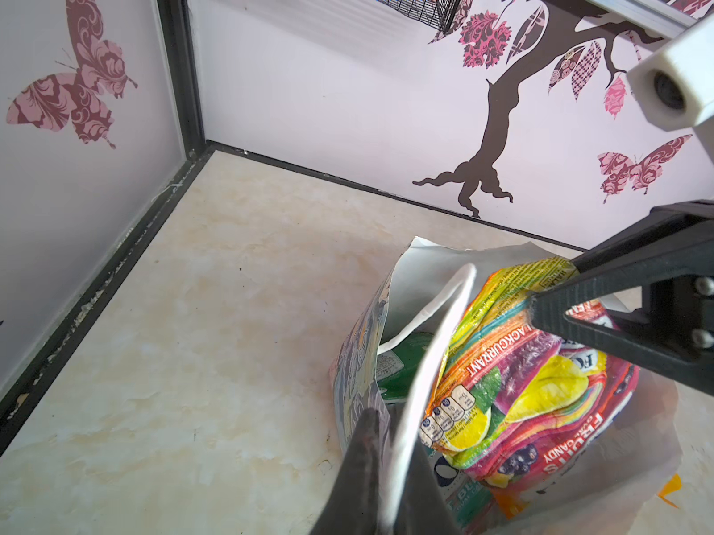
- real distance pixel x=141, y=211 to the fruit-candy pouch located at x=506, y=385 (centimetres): 59.8
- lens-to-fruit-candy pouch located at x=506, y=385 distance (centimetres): 15.2
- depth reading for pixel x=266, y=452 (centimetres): 34.2
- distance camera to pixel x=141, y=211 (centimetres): 53.3
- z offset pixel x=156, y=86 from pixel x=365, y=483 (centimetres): 42.9
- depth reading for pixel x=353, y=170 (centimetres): 66.1
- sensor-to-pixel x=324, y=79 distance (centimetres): 53.6
